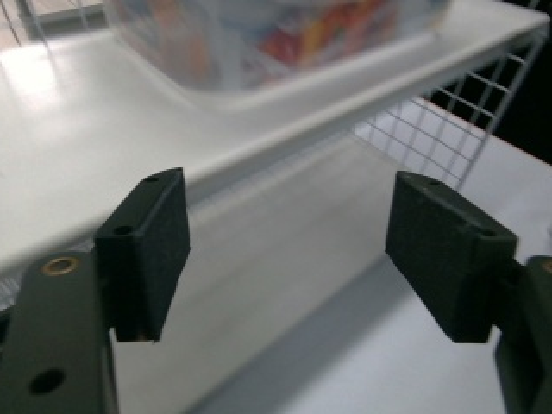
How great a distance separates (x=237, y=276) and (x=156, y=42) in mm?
205

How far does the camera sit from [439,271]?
9.0cm

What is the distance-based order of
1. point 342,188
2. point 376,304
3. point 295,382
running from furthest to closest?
point 342,188, point 376,304, point 295,382

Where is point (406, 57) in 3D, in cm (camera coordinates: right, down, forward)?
(7.4, -8.5, 21.6)

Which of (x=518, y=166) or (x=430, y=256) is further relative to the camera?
(x=518, y=166)

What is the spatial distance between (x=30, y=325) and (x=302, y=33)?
150 mm

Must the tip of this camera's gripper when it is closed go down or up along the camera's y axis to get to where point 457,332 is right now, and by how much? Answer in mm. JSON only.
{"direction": "down", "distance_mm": 26}

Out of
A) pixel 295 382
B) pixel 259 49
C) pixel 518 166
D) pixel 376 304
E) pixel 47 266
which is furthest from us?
pixel 518 166

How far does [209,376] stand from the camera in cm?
26.4

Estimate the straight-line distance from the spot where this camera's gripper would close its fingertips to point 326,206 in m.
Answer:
0.282

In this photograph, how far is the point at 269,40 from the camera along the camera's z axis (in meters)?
0.155

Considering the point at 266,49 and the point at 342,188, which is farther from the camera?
the point at 342,188

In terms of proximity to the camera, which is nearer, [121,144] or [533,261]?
[533,261]

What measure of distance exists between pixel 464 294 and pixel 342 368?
0.235 meters

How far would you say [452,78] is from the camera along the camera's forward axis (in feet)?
0.754

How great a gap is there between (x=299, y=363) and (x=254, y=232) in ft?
0.413

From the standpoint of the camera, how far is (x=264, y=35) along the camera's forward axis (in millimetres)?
152

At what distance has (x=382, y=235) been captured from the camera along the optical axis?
1.206 feet

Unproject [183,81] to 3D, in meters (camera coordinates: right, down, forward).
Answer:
(-0.043, -0.058, 0.172)

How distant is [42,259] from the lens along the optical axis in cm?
7.4

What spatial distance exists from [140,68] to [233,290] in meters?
0.189

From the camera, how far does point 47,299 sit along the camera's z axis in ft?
0.210

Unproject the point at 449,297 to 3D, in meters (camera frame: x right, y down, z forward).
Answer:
(0.039, 0.020, 0.085)

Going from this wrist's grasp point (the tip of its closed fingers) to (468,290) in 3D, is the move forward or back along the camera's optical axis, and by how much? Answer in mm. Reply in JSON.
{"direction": "back", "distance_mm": 31}

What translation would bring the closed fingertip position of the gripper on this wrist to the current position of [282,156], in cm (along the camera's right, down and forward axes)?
(-0.4, -2.4, 5.3)

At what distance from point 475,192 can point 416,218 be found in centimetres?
39.5

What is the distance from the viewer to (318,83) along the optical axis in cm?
18.8
